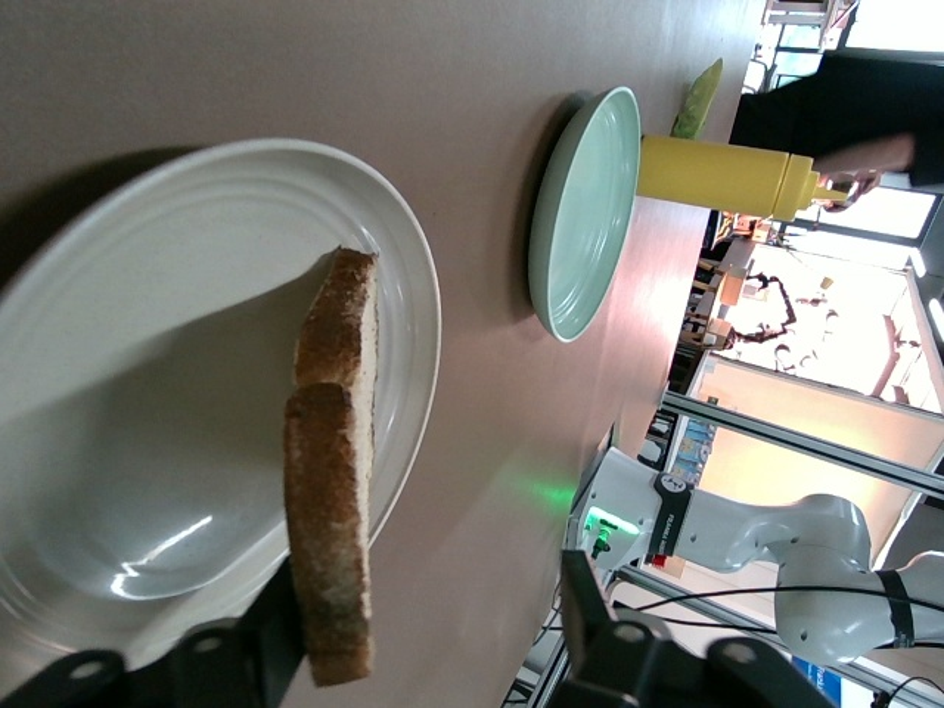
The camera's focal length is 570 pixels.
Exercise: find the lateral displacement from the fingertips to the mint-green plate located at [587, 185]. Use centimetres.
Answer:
Something like 10.2 centimetres right.
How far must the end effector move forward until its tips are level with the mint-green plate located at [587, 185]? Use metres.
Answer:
Around 0.328 metres to go.
